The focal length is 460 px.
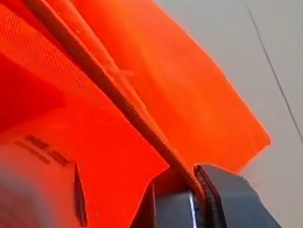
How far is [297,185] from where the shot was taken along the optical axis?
293 mm

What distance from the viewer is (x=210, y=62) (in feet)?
0.846

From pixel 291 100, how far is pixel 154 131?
0.987ft

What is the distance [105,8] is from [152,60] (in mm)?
32

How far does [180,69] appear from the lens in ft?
0.764

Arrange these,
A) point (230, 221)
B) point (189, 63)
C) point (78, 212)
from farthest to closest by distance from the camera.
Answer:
point (189, 63) → point (78, 212) → point (230, 221)

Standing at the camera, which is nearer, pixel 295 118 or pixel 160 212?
pixel 160 212

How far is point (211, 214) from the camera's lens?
7.2cm

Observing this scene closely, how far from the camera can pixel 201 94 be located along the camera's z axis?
23.5 centimetres

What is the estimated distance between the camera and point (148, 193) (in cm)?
7.7

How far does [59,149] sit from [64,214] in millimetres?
22

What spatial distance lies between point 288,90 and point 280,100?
0.080ft

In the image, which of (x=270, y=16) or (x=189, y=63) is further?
(x=270, y=16)

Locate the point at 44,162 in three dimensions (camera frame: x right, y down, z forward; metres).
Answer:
(-0.029, 0.013, 0.124)

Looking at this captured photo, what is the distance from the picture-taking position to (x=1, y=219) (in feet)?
0.397

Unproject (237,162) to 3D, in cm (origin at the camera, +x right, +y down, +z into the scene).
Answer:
(4.3, 2.5, 23.2)

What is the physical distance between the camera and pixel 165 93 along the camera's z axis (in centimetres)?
21.3
